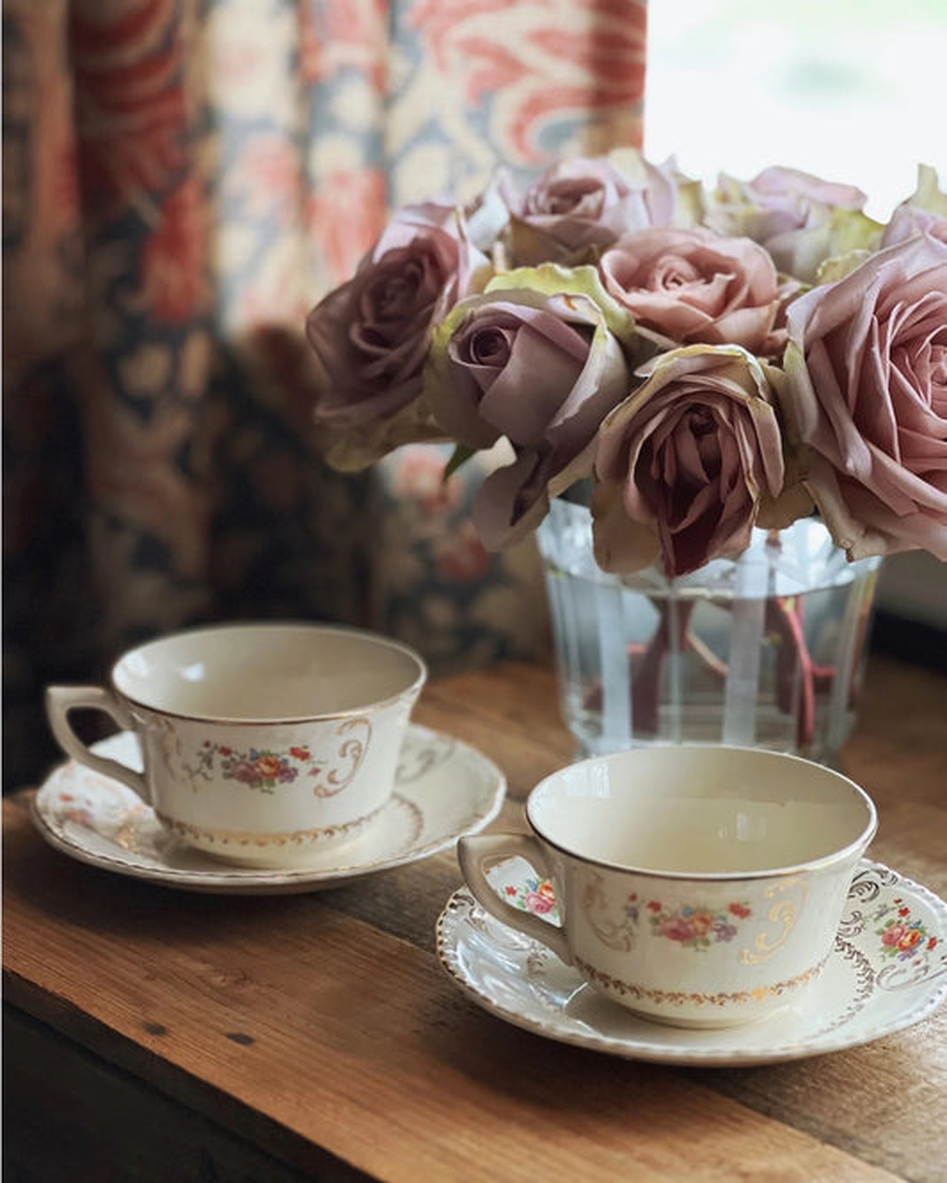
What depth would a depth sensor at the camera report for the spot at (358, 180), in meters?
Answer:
1.146
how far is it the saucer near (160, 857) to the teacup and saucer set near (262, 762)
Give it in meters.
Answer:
0.059
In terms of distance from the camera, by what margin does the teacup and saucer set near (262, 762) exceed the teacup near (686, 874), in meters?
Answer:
0.108
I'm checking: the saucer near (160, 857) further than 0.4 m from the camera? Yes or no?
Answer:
Yes.
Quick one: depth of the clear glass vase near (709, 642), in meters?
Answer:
0.882
